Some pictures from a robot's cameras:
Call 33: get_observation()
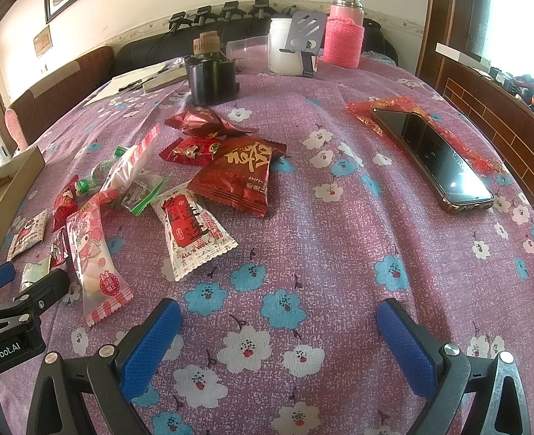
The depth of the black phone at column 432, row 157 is 17.7 cm.
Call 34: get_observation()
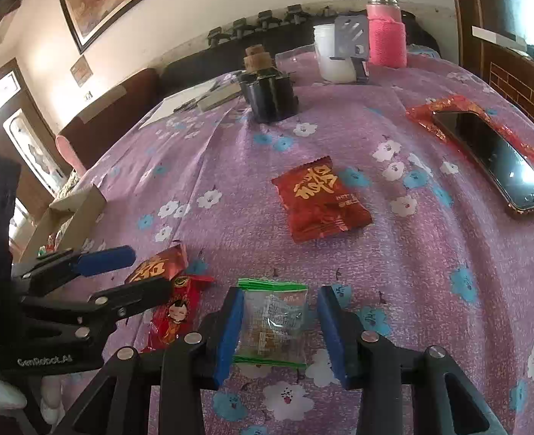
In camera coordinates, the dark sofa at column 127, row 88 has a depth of 126.2 cm.
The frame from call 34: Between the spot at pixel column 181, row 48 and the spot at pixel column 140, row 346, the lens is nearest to the spot at pixel column 140, row 346.
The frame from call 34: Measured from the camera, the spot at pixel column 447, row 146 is 16.7 cm away.
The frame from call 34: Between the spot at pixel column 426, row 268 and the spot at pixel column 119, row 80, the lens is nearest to the spot at pixel column 426, row 268.
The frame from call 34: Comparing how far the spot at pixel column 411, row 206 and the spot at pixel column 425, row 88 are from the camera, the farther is the spot at pixel column 425, row 88.
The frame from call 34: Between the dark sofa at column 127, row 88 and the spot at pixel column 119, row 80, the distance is 62.1 cm.
